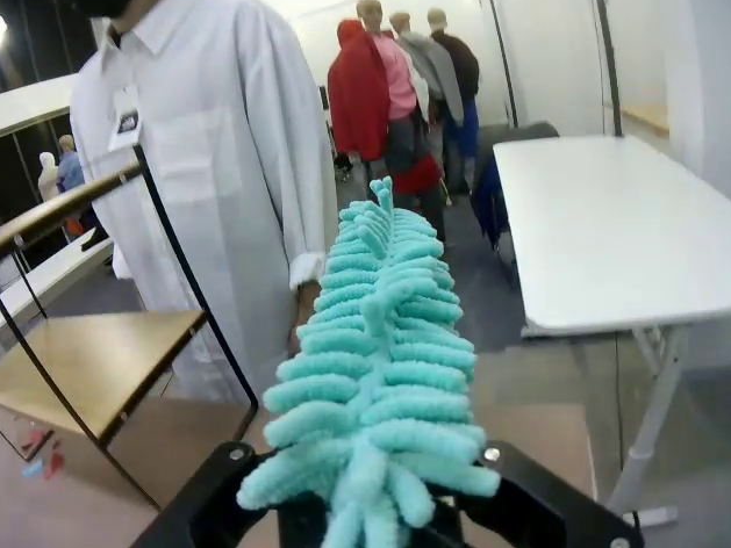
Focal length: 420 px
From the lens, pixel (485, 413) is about 16.8 inches away.
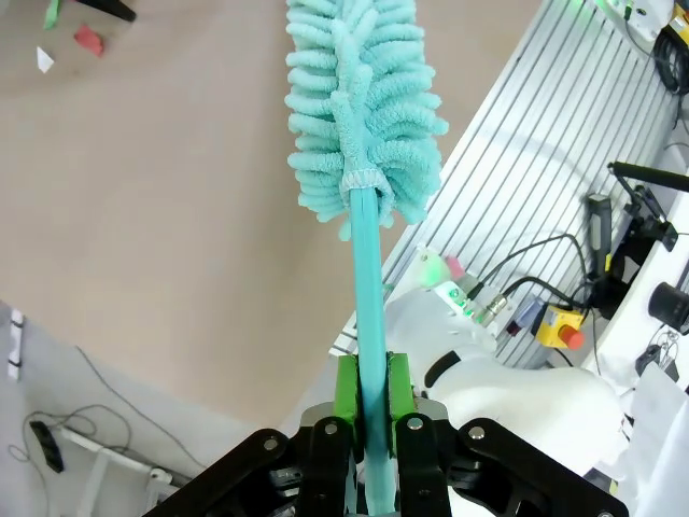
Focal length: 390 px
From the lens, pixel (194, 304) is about 17.3 inches away.
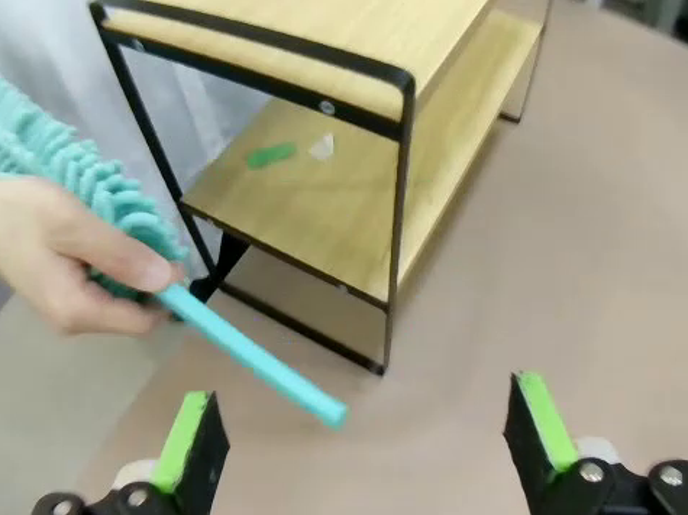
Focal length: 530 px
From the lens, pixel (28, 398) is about 54.9 inches away.
